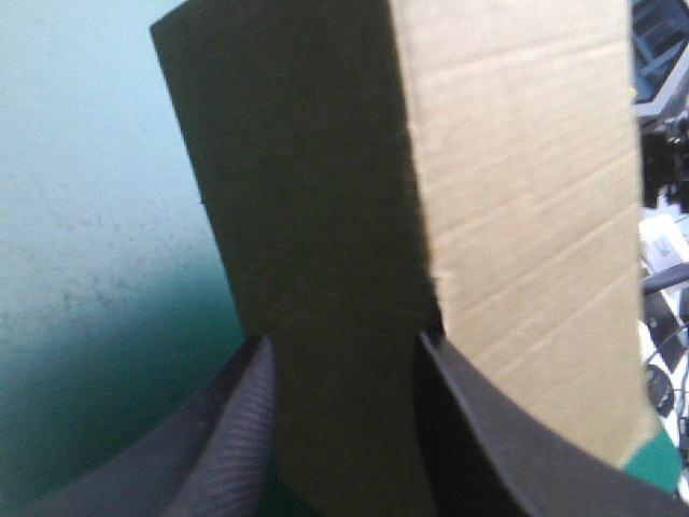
Q1. Camera distance of pixel [462, 425]?
A1. 8.3 cm

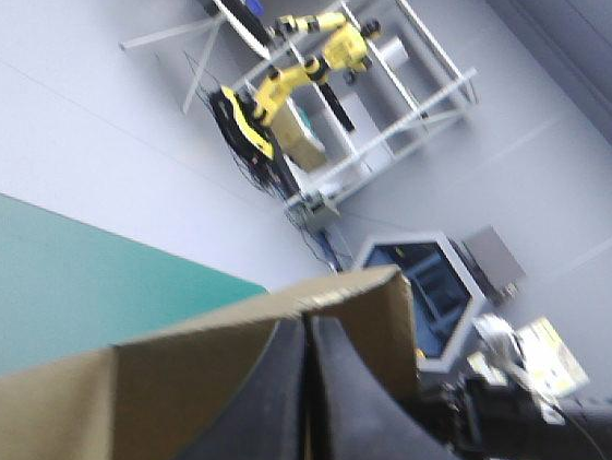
Q2. Camera distance of pixel [87, 266]?
A2. 63.1 cm

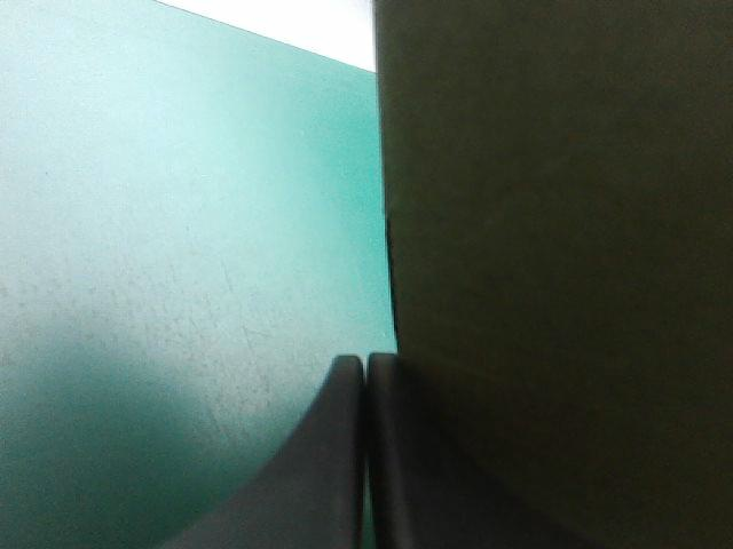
Q3. Camera distance of pixel [333, 380]?
A3. 10.2 cm

